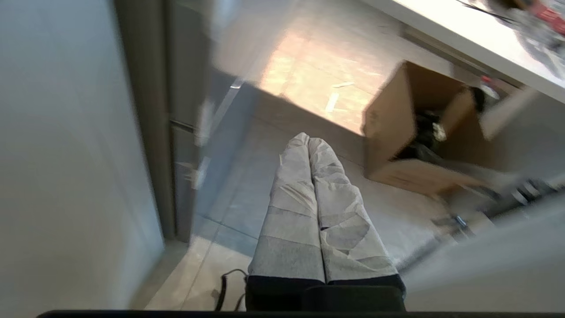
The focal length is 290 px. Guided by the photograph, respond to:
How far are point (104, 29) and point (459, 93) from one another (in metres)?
1.825

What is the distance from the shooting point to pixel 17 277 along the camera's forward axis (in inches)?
11.08

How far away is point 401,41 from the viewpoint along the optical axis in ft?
7.957

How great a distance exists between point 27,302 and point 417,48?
9.179ft

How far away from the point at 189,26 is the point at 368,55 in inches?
84.49

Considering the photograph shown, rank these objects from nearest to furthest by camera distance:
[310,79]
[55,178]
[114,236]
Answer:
[55,178], [114,236], [310,79]

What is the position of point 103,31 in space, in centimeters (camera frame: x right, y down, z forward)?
(-16.8, -12.2, 26.7)

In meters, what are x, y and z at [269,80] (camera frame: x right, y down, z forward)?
(-0.085, -0.499, 1.777)

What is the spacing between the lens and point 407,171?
4.703 feet

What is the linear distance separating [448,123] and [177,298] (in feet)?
5.457

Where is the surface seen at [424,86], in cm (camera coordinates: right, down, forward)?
(82.1, -43.3, 165.4)

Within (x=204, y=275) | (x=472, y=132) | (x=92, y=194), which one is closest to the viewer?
(x=92, y=194)

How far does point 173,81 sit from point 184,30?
0.304 feet

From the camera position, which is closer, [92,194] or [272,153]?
[92,194]

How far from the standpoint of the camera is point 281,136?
1.595 m

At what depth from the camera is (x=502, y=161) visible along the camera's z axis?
51.63 inches

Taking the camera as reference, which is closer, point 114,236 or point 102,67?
point 102,67

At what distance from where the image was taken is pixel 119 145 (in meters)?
0.390

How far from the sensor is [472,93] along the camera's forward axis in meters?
1.543

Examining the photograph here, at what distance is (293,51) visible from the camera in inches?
78.00

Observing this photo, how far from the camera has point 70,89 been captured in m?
0.253

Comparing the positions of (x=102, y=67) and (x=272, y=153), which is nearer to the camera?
(x=102, y=67)

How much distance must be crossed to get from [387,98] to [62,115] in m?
1.620
